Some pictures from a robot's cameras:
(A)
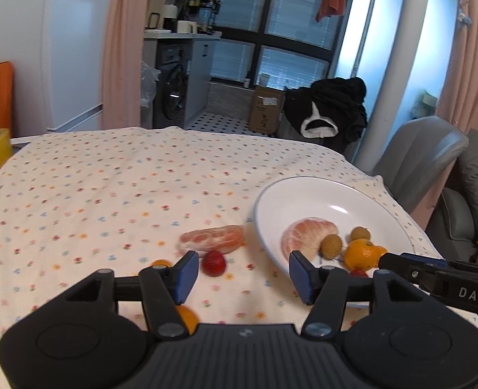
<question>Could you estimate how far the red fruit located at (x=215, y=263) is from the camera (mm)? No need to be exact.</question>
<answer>226 millimeters or so.</answer>
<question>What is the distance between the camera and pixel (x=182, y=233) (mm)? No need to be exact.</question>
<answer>Roughly 271 millimeters from the viewpoint.</answer>
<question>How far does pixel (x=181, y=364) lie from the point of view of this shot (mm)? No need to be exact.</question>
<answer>I'd estimate 46 millimeters.</answer>
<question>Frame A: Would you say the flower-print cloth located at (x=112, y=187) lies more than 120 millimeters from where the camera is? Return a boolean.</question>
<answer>true</answer>
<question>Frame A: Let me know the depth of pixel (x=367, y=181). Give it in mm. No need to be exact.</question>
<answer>426 millimeters, roughly.</answer>
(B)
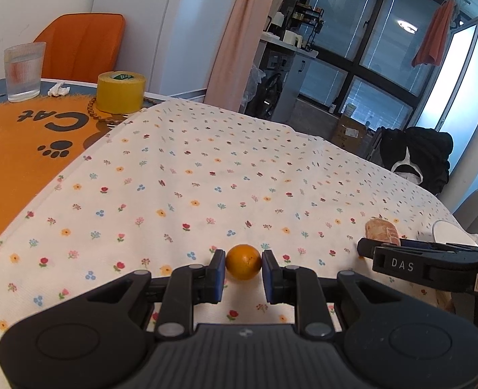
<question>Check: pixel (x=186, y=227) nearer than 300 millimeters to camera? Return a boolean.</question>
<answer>true</answer>
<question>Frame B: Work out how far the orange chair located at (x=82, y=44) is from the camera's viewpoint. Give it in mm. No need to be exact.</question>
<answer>686 millimeters or so.</answer>
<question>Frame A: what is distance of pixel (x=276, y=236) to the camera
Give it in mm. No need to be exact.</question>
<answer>That's 271 millimeters.</answer>
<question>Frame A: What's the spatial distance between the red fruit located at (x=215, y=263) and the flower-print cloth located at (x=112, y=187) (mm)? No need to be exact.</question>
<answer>The distance is about 180 millimeters.</answer>
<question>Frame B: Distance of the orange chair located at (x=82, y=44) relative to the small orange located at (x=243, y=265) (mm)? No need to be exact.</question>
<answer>The distance is about 1007 millimeters.</answer>
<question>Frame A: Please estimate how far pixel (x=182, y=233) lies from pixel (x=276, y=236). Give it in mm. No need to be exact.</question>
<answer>Best guess: 103 millimeters.</answer>
